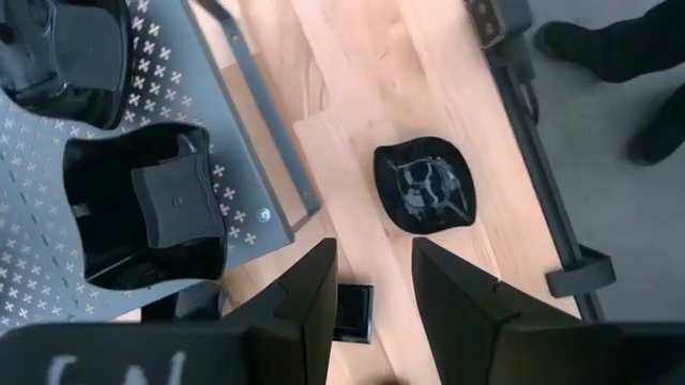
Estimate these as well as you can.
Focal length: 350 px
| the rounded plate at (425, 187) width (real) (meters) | 0.09 |
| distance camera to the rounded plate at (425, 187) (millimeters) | 328 |
